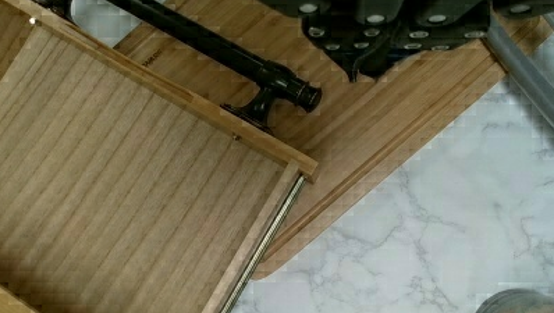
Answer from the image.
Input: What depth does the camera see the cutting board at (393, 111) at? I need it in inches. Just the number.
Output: 16.8
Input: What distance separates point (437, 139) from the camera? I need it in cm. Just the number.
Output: 42.5
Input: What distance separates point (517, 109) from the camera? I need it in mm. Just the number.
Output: 421
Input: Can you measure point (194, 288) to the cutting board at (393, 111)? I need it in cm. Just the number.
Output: 26.1
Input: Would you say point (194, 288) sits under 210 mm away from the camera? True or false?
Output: false
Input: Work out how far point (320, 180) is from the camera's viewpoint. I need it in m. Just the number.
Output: 0.427
